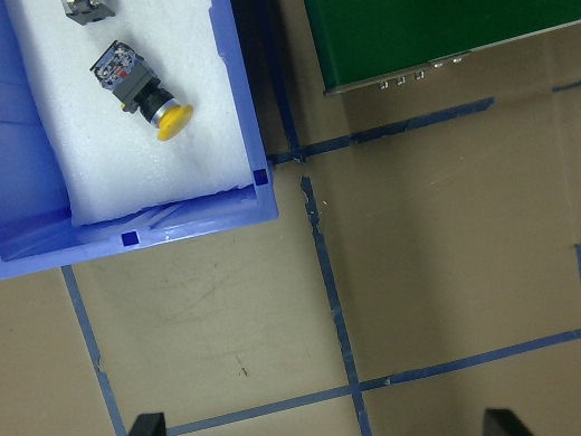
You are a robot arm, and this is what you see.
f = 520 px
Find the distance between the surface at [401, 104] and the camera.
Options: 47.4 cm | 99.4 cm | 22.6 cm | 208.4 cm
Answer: 47.4 cm
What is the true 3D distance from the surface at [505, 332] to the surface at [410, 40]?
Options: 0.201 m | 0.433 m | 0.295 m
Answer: 0.295 m
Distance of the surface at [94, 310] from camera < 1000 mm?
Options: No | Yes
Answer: Yes
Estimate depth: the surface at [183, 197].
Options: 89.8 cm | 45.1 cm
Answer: 45.1 cm
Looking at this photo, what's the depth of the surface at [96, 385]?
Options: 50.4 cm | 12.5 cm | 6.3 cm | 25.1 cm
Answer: 50.4 cm
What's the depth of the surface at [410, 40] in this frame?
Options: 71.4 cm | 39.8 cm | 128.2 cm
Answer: 39.8 cm
